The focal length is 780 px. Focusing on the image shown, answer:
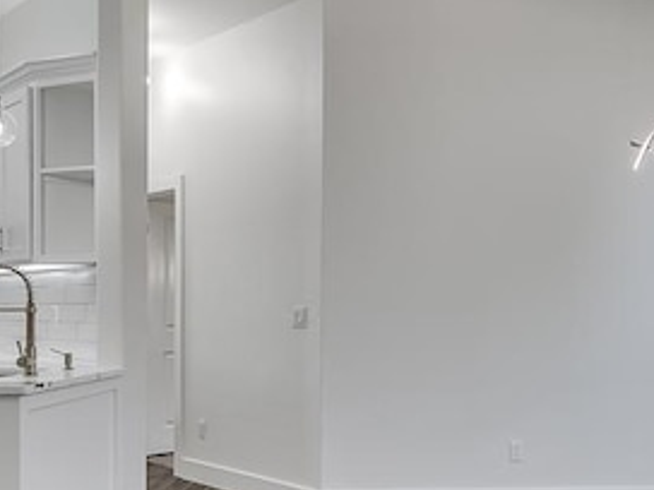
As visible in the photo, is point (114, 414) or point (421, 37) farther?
point (421, 37)

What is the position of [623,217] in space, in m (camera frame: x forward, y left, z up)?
(4.45, -1.78, 0.17)

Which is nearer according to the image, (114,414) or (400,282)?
(114,414)

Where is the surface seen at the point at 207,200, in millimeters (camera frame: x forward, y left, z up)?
(5553, 767, 297)

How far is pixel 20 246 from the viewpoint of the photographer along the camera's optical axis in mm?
4928

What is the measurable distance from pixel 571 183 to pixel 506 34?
0.98m

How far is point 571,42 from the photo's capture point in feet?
15.0

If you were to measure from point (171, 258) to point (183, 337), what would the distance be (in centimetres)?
108

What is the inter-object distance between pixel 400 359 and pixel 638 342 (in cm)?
143

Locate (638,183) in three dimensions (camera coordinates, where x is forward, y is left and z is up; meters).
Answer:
(4.44, -1.87, 0.37)

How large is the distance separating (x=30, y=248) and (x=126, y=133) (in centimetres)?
123

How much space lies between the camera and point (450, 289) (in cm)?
458

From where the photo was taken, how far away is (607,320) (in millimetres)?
4436

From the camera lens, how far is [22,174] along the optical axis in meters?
4.93

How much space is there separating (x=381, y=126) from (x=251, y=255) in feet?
4.05

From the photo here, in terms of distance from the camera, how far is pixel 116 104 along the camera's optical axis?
13.2 feet

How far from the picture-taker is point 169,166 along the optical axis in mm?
5935

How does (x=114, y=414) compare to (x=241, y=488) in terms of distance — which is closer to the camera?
(x=114, y=414)

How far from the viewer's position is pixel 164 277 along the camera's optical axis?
21.7ft

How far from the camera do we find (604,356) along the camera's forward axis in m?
4.43

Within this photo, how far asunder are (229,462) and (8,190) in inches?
85.1
